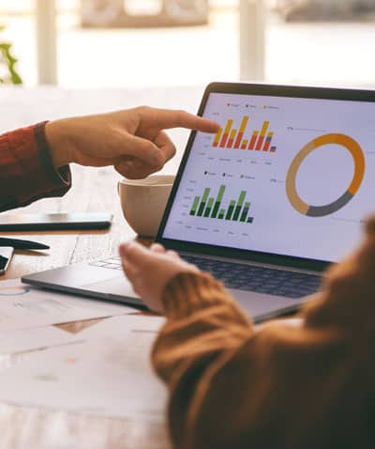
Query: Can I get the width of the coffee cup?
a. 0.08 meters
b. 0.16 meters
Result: a.
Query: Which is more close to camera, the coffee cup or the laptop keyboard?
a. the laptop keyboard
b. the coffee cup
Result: a.
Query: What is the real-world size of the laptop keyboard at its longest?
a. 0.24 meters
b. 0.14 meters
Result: a.
